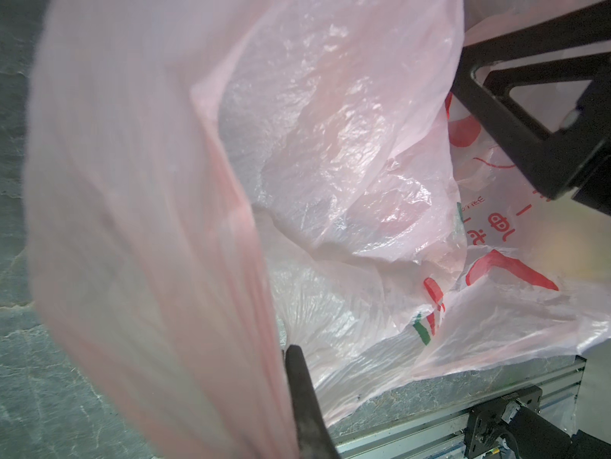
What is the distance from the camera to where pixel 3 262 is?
0.124 metres

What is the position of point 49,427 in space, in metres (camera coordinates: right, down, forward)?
(-0.155, 0.112, 0.148)

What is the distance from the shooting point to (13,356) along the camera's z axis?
0.437 feet

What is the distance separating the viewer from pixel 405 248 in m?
0.156

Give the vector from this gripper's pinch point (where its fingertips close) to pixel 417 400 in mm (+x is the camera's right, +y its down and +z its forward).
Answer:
(142, 146, 234)

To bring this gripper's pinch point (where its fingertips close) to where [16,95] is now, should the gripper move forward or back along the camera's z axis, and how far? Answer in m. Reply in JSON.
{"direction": "forward", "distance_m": 0.020}

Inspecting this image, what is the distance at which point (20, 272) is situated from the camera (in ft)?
0.420

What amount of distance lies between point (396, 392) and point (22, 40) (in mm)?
403

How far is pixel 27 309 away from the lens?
132mm

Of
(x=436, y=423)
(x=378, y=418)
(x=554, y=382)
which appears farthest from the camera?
(x=554, y=382)

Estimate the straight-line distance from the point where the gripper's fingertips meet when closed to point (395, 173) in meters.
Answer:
0.091

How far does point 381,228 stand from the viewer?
0.144 m

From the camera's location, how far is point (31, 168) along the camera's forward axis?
0.123 metres

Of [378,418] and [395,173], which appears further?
[378,418]

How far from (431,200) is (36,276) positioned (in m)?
0.217

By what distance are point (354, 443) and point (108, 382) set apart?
251 millimetres

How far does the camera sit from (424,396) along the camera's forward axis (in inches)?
13.24

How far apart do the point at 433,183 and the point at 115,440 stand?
24.8 cm

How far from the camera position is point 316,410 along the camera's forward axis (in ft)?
0.223

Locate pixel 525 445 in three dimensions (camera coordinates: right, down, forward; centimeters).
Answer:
(31.2, 28.7, 40.5)

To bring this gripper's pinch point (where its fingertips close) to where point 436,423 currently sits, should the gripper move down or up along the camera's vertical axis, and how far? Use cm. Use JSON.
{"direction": "down", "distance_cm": 18.9}

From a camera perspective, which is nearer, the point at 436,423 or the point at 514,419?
the point at 436,423

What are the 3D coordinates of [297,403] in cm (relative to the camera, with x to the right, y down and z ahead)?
(-0.2, 4.2, 6.9)

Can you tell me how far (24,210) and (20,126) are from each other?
4.0 cm

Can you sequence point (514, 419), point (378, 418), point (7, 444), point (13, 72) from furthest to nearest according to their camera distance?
point (514, 419), point (378, 418), point (7, 444), point (13, 72)

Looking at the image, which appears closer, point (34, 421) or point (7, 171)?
point (7, 171)
